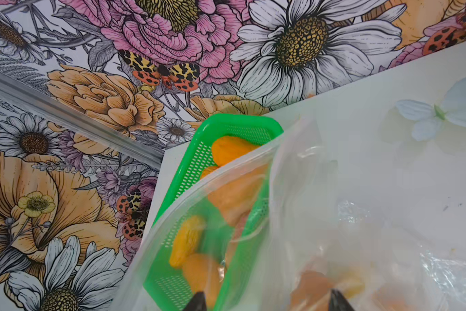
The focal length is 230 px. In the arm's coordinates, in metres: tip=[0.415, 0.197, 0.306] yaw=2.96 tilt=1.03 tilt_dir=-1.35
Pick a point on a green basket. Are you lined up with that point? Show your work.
Green basket: at (235, 124)
Spot straight below the gripper: (384, 292)
Error right in the image ≈ -0.222 m
Error up in the image ≈ 0.299 m
Image right, in the arm's axes = (cos(yaw), sin(yaw)) = (cos(2.96), sin(2.96)) = (-0.984, 0.181)
Image up, in the arm's axes = (-sin(yaw), cos(yaw)) = (-0.181, -0.984)
Move = error right × image right + error up × image up = -0.222 × (-0.984, 0.181) + 0.299 × (-0.181, -0.984) = (0.164, -0.334) m
Target = tip + move = (0.415, 0.197) + (0.164, -0.334) = (0.579, -0.137) m
Length of the move = √(0.164² + (-0.334)²) = 0.372 m
Lined up (within 0.02 m)? 0.372 ≥ 0.02, so no
